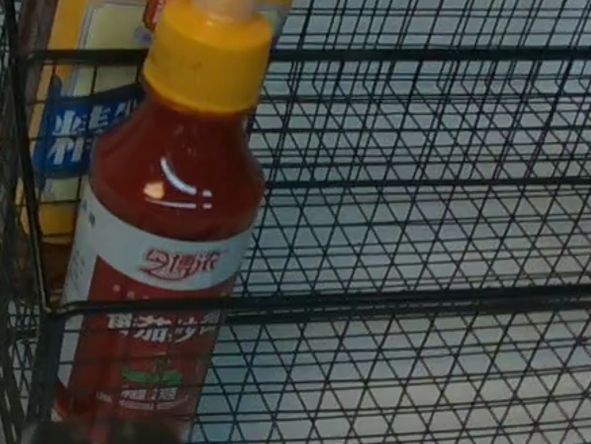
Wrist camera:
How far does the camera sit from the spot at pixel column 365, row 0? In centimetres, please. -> 62.4
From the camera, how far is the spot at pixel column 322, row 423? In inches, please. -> 18.8
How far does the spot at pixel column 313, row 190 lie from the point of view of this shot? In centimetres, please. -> 59.6
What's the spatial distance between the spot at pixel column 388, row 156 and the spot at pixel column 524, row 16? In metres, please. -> 0.112
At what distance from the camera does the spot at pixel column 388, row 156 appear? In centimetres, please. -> 63.5
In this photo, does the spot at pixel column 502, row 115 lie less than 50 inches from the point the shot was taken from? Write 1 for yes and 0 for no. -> 1
